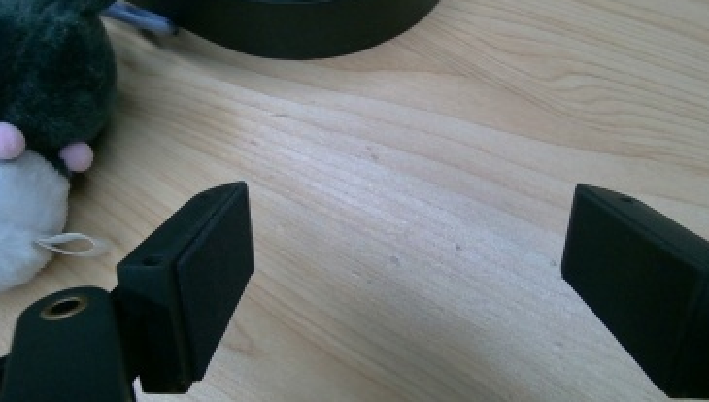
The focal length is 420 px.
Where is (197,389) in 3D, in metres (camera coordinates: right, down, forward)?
(-0.047, 0.056, 0.129)

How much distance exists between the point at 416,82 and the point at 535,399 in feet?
0.405

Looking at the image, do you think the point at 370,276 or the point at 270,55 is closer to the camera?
the point at 370,276

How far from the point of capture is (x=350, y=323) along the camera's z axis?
136mm

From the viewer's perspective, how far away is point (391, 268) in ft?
0.468

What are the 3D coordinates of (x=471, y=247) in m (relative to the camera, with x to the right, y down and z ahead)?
(0.041, 0.016, 0.145)

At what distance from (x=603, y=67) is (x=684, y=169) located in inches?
2.15

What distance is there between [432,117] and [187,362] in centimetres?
12.8

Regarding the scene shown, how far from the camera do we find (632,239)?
0.247ft

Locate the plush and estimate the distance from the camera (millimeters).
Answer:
(28, 84), 120 millimeters

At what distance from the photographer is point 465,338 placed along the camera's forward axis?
0.133 meters

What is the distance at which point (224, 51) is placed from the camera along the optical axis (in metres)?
0.184

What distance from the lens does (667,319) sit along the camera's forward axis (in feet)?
0.222

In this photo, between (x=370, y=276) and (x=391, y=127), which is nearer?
(x=370, y=276)

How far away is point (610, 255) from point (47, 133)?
0.503 ft

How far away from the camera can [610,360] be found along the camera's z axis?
0.129 metres

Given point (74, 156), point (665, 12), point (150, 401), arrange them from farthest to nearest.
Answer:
point (665, 12) > point (74, 156) > point (150, 401)

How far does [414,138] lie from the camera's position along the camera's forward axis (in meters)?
0.164
